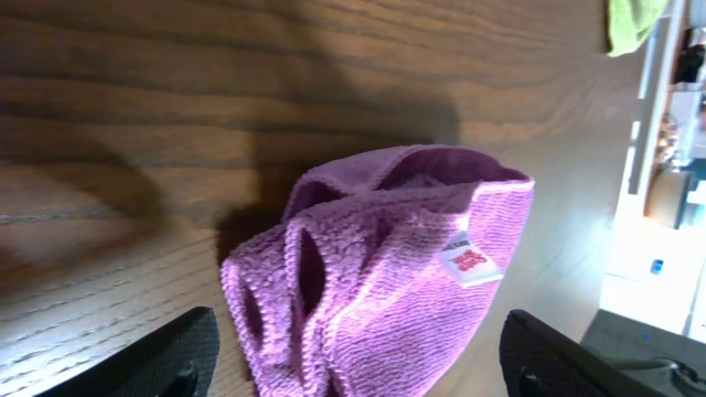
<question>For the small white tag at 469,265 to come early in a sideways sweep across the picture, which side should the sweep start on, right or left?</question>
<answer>right</answer>
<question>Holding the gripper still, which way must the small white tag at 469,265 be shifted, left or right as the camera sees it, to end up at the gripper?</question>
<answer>left</answer>
